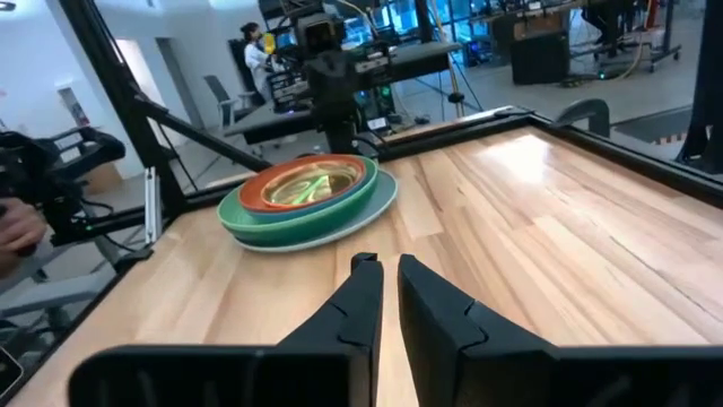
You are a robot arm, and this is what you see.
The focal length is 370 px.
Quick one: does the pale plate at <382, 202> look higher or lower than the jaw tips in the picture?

higher

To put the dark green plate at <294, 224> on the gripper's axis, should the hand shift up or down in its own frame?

down

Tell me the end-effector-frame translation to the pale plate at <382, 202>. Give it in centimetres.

2.0 to the right, 11.9 down and 38.1 forward

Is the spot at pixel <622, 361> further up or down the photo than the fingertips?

down

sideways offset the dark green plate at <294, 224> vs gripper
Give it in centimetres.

9.3 to the left

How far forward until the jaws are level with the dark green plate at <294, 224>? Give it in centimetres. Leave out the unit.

32.4

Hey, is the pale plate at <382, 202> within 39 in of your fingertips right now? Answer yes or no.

yes

